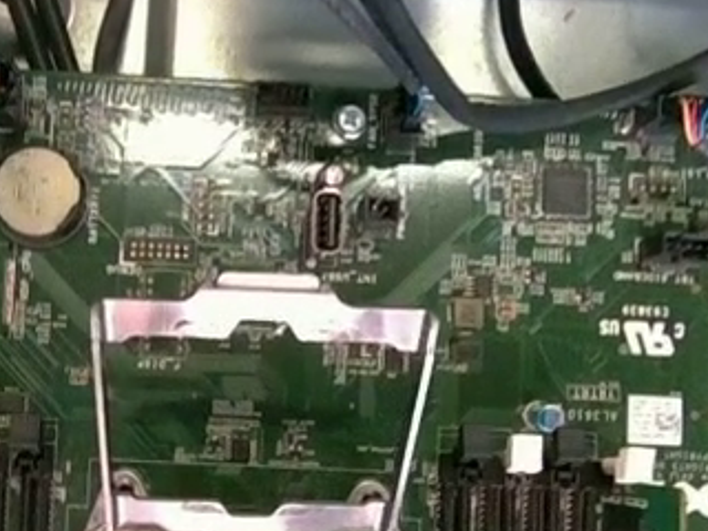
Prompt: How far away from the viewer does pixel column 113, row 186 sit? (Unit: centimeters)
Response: 20.0

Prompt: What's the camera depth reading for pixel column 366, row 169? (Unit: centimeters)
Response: 21.1

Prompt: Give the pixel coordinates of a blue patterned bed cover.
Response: not in this picture

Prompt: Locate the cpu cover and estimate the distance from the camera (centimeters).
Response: column 268, row 302, 14.9 centimeters

